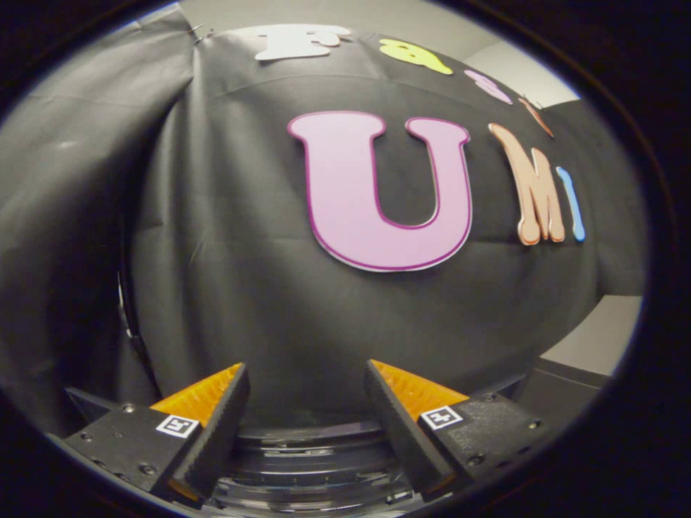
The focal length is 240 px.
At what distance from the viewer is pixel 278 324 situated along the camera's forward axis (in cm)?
28.6

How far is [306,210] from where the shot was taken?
0.970ft

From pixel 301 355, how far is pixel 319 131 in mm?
360

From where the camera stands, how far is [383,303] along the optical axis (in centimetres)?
31.2

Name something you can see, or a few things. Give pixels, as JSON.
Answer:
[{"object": "small square marker", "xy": [177, 425]}]

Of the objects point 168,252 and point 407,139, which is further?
point 407,139

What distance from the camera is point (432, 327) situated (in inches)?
12.82

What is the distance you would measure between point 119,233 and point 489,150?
2.028 feet

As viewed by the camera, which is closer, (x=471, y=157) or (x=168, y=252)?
(x=168, y=252)

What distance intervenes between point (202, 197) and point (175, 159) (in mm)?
90

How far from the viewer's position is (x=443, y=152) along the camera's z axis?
1.015 feet

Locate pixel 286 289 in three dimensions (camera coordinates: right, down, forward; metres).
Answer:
(-0.075, 0.044, 0.290)

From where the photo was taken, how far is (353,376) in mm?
303

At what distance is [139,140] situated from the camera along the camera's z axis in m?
0.189

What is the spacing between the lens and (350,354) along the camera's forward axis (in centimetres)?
30.3

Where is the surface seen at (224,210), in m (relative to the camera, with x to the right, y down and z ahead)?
(-0.156, -0.075, 0.274)

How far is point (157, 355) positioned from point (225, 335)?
0.114 meters
